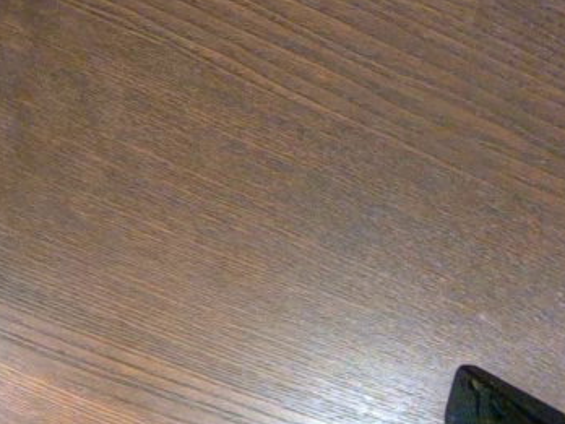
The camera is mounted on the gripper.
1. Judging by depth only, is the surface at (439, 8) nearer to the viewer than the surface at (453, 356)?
yes
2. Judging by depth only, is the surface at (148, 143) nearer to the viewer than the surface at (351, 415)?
yes
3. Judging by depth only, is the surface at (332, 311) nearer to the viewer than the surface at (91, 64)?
no
